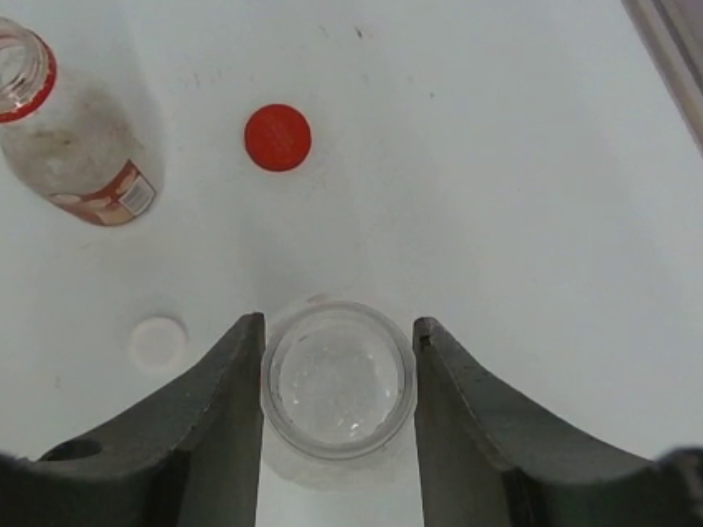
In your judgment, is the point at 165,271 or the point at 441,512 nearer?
the point at 441,512

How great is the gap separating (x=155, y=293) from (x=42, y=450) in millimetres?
105

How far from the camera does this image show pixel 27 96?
24.9 centimetres

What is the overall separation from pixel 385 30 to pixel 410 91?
0.044 m

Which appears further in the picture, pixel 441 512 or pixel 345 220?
pixel 345 220

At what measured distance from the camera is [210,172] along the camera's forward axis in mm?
385

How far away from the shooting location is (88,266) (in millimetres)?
370

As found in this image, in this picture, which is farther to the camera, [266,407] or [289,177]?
[289,177]

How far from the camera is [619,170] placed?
0.401 m

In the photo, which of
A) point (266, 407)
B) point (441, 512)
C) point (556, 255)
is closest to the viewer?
point (441, 512)

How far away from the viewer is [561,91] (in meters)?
0.409

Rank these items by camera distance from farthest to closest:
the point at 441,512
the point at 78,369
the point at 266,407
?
the point at 78,369 → the point at 266,407 → the point at 441,512

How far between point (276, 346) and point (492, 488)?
86mm

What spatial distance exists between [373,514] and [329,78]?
0.847 ft

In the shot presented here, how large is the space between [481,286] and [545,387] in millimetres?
68

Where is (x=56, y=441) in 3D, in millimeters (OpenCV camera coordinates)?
(-162, 98, 352)

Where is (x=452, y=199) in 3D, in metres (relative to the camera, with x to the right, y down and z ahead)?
(0.061, -0.039, 0.391)

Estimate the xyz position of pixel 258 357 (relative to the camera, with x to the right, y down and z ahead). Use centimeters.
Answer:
(-1.9, 1.9, 12.9)

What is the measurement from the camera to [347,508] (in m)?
0.354

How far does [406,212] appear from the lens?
15.25 inches

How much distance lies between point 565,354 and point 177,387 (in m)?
0.317

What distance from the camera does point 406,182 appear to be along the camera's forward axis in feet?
1.282

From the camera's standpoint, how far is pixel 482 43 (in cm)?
41.2
